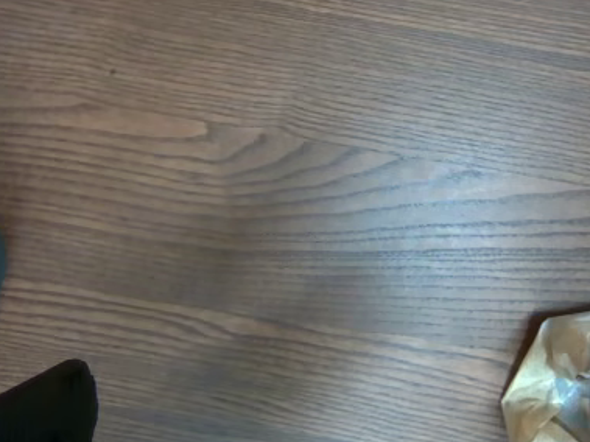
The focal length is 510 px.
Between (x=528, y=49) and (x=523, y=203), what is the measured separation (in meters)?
0.109

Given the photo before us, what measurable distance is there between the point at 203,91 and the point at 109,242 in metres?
0.119

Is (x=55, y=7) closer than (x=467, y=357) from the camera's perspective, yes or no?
No

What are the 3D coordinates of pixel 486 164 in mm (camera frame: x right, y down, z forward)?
(132, -39, 334)

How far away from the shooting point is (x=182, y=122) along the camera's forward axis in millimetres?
352

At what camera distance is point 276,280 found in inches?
13.48

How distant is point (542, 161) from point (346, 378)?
20.0 centimetres

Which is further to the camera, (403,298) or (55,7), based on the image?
(55,7)

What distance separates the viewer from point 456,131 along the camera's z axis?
0.337 m

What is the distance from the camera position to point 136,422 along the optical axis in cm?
34.6

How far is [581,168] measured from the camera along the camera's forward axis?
329 mm

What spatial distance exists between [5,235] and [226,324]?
0.158m

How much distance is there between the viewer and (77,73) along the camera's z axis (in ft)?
1.177

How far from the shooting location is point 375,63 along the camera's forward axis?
343 mm

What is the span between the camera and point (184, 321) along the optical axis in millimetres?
346

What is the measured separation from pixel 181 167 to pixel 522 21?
0.846ft

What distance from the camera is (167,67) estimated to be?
35.4 cm

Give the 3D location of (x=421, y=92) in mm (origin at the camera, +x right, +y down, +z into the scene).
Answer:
(87, -89, 340)

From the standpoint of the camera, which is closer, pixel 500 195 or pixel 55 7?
pixel 500 195

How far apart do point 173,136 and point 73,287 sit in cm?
11.9

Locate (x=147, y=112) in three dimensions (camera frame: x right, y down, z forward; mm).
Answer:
(-98, -73, 354)
